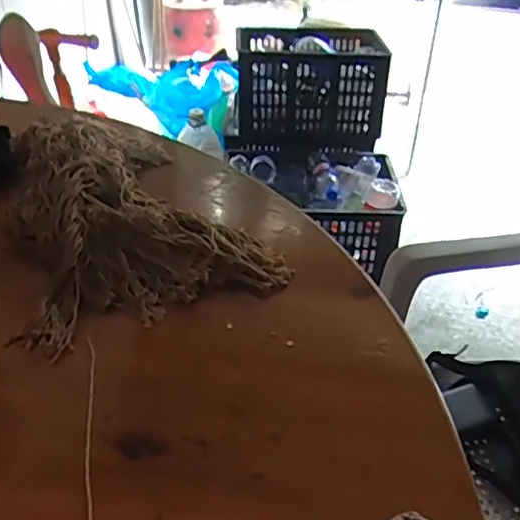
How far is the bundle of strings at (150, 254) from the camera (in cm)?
61.4
